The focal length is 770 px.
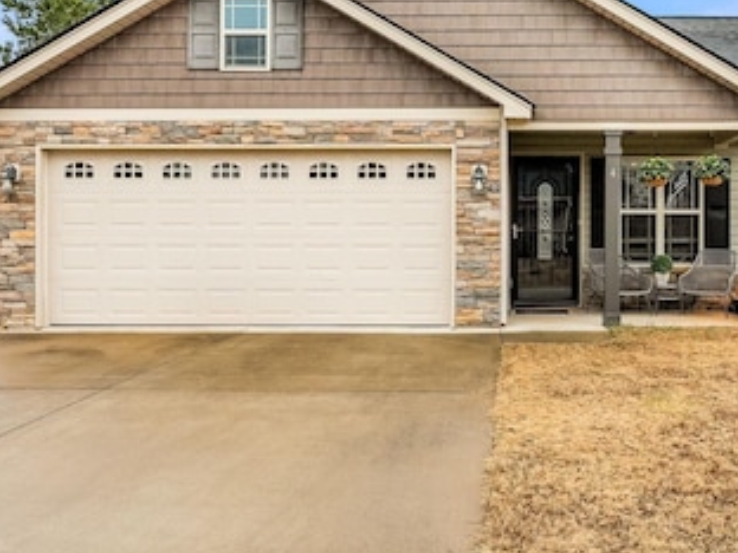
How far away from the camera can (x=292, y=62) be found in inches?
396

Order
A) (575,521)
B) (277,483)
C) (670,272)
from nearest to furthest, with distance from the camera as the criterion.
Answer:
(575,521)
(277,483)
(670,272)

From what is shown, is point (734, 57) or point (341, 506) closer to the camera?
point (341, 506)

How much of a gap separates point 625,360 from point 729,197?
5260 millimetres

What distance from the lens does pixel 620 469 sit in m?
4.57

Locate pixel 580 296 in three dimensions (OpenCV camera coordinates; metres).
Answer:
(3.43, 0.33, 12.20)

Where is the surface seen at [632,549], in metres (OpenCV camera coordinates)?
(1.20, 1.24, 3.47)

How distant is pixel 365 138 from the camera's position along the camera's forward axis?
10.00m

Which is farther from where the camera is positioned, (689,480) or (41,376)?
(41,376)

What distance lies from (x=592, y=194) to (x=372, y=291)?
4.21 metres

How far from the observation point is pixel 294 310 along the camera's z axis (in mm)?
10415

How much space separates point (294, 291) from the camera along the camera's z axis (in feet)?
34.2

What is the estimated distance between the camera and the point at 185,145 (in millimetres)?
10378

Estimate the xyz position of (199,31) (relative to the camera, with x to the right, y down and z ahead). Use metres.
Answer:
(-2.13, -3.16, 10.19)

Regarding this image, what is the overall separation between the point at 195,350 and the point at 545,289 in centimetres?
565

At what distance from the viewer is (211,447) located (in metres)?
5.53

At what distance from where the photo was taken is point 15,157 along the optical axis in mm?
10728

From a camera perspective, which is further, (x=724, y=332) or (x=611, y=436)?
(x=724, y=332)

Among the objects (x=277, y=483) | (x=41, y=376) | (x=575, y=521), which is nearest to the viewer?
(x=575, y=521)

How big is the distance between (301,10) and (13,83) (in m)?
3.75

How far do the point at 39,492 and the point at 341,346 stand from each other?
4642 millimetres

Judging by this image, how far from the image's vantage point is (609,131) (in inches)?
394

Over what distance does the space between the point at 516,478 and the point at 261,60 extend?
7.22 meters
